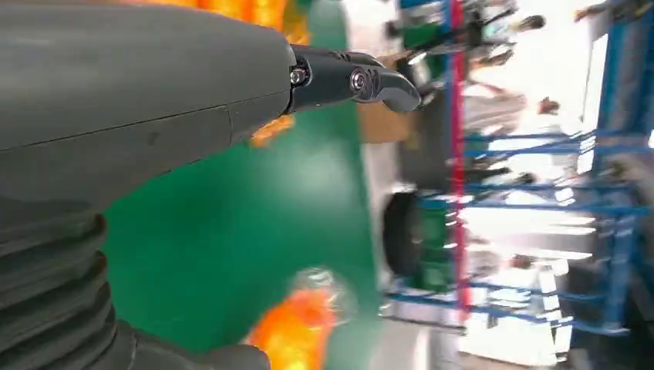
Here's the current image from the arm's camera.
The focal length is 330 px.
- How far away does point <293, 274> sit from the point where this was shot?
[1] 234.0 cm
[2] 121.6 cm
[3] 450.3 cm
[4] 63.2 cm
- 4
